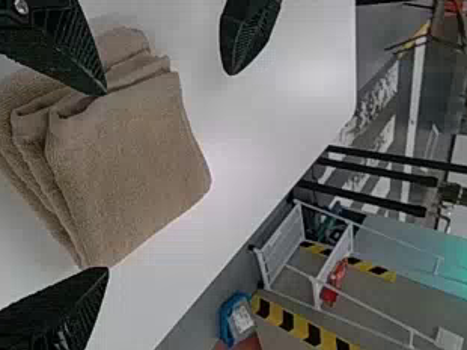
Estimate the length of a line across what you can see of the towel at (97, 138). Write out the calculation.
Actual size ≈ 18.1 cm
Opposite edges: (23, 195), (178, 78)
Size in the image = √((178 - 23)² + (195 - 78)²) = 194 px
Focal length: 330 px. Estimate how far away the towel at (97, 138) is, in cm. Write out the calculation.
Depth = focal length · actual size / size in the image = 330 · 18.1 / 194 = 30.8 cm
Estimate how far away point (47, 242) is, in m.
0.33
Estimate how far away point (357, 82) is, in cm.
313.3
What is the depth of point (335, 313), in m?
2.06
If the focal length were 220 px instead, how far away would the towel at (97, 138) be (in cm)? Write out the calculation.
Depth = focal length · actual size / size in the image = 220 · 18.1 / 194 = 20.5 cm
